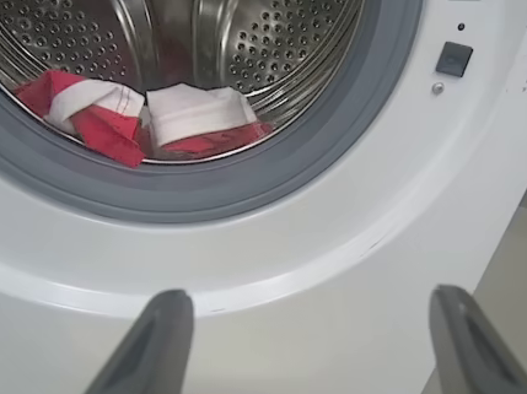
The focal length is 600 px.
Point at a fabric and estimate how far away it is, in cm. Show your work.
Pixel: (87, 108)
Endpoints: (34, 81), (138, 133)
Size in the image = √((138 − 34)² + (133 − 81)²) = 116 px
Actual size ≈ 9.4 cm
Depth = focal length × actual size ÷ size in the image = 600 × 9.4 ÷ 116 = 48.6 cm
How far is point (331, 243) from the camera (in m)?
0.491
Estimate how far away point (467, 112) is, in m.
0.445
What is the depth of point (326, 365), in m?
0.552
